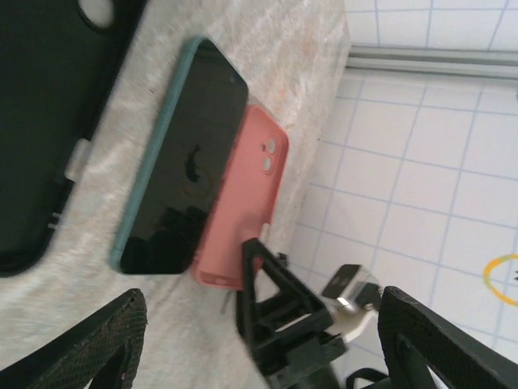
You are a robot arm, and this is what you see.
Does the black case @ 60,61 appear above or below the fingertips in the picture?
Above
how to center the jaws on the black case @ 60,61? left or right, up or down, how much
Left: 8.0 centimeters, up: 6.3 centimeters
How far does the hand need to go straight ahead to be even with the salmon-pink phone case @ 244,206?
17.1 centimeters
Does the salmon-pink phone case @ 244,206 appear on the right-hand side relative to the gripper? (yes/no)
No
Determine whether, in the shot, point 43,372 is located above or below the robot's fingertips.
Below
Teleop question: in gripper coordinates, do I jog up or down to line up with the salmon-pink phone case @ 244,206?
Down
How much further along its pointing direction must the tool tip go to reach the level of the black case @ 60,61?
6.4 centimeters
